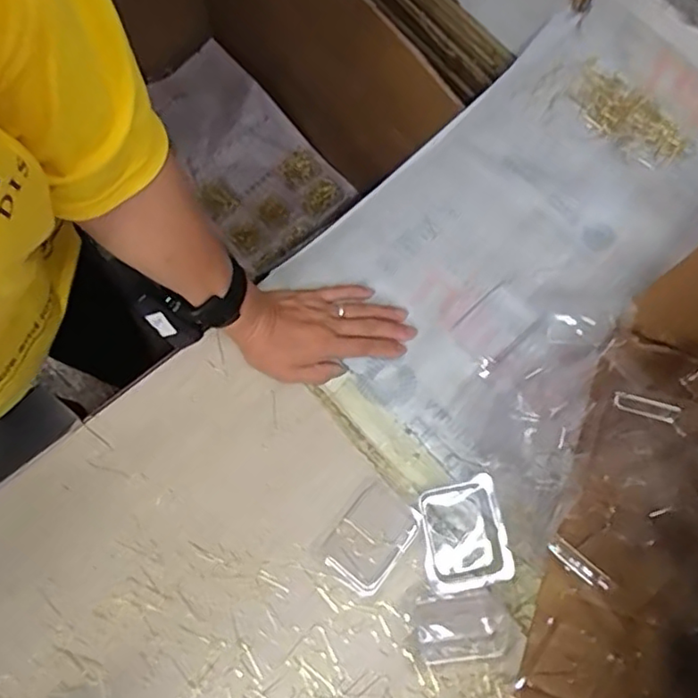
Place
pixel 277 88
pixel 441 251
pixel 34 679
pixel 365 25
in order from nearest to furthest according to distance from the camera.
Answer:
pixel 34 679
pixel 441 251
pixel 365 25
pixel 277 88

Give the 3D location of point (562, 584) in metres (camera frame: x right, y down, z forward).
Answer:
(0.190, 0.209, 0.554)

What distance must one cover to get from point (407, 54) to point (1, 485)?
0.633m

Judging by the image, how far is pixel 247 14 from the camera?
1.031 m

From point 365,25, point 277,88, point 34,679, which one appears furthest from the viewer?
point 277,88

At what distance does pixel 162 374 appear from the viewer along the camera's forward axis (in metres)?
0.599

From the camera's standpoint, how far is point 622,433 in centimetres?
54.2

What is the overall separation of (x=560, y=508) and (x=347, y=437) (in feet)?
0.668

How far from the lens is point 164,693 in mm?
521

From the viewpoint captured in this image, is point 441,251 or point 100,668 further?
point 441,251

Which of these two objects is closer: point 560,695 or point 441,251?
point 560,695

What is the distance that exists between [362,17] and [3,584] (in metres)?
0.728

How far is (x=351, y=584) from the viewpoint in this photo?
21.55 inches

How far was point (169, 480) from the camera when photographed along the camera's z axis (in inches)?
22.56

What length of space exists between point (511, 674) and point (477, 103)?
584mm

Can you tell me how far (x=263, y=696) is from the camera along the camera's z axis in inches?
20.59

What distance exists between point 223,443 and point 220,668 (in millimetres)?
192

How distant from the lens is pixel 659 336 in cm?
58.8

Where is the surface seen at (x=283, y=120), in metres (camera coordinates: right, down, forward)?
(-0.122, -0.425, 1.160)

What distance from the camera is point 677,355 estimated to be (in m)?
0.598

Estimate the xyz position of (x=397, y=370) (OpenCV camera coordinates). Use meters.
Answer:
(0.047, 0.021, 0.599)

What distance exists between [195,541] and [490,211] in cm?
43.8

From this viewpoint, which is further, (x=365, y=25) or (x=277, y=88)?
(x=277, y=88)
